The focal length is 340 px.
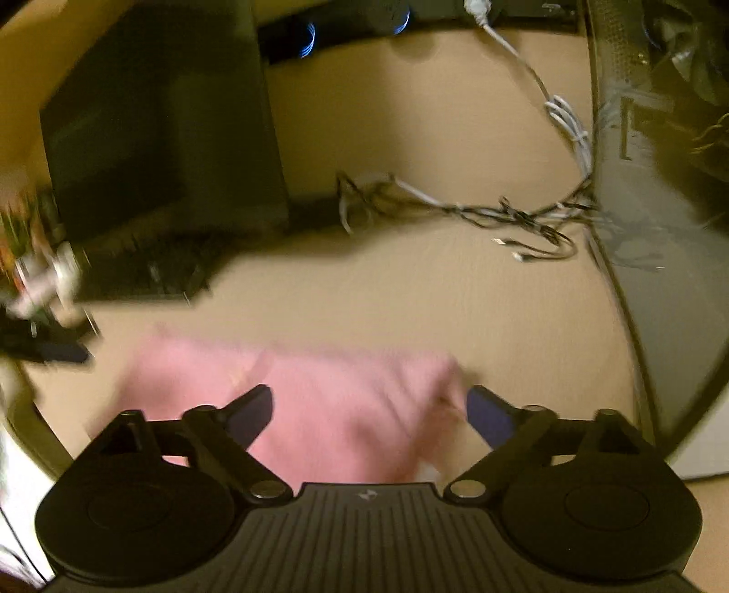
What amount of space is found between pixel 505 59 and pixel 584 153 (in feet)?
0.56

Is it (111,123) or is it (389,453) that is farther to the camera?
(111,123)

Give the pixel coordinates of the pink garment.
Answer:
(328, 397)

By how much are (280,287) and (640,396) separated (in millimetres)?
424

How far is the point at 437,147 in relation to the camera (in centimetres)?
45.7

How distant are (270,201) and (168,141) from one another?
18.3 cm

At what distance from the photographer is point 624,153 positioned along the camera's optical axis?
24.1 centimetres

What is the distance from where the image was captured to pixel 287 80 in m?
0.44

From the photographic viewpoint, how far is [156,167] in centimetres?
37.3

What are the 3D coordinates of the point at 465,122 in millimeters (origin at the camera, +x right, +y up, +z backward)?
(139, 285, -420)

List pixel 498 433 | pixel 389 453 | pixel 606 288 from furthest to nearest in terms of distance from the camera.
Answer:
1. pixel 606 288
2. pixel 389 453
3. pixel 498 433

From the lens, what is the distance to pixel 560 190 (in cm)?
42.8

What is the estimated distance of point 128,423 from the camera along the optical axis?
0.224 ft

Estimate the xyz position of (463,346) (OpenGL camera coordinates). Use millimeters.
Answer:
(86, -25, -302)

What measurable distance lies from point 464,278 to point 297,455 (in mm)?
264

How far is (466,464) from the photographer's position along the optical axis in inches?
8.46

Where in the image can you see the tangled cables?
(501, 215)

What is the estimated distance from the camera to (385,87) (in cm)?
42.0

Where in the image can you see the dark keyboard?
[151,269]

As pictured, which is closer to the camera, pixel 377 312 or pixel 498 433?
pixel 498 433
